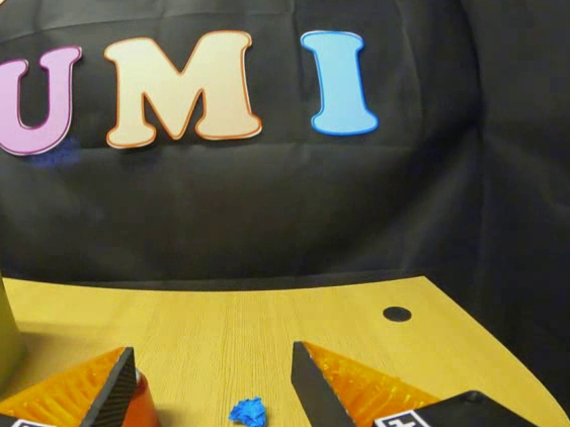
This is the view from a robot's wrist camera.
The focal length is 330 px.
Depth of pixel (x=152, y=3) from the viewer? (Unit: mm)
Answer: approximately 623 mm
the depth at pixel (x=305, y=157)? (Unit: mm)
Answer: approximately 738 mm
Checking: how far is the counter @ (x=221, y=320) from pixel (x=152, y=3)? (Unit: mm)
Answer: approximately 829 mm
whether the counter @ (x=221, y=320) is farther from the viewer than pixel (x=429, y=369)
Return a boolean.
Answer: true
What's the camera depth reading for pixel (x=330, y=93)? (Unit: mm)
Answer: approximately 726 mm
